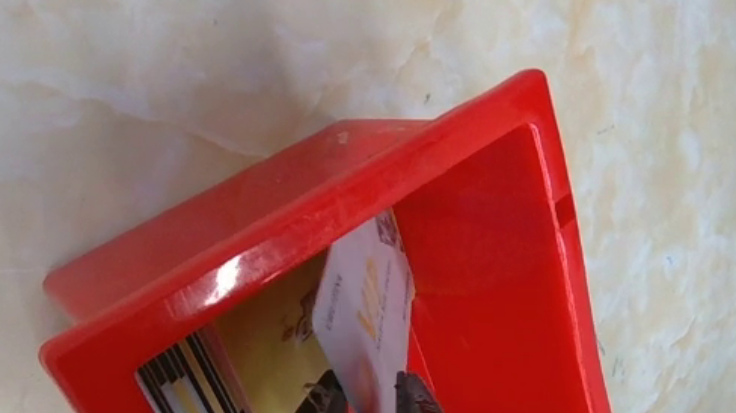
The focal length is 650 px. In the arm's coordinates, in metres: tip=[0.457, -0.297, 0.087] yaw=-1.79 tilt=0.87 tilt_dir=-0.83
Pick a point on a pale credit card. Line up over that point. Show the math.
Pale credit card: at (370, 305)
Spot straight below the gripper: (246, 331)
Gap right in the image ≈ 0.001 m
Gap up in the image ≈ 0.019 m
Image right, in the arm's axes = (cos(yaw), sin(yaw)) = (cos(-1.79), sin(-1.79)) = (-0.217, -0.976)
Image up, in the arm's axes = (-sin(yaw), cos(yaw)) = (0.976, -0.217)
Move = gap right × image right + gap up × image up = 0.001 × (-0.217, -0.976) + 0.019 × (0.976, -0.217) = (0.018, -0.005) m
Target = tip + move = (0.457, -0.297) + (0.018, -0.005) = (0.475, -0.302) m
Distance to move = √(0.018² + (-0.005)²) = 0.019 m
Lined up before moving (within 0.02 m)? 0.019 < 0.02, so yes
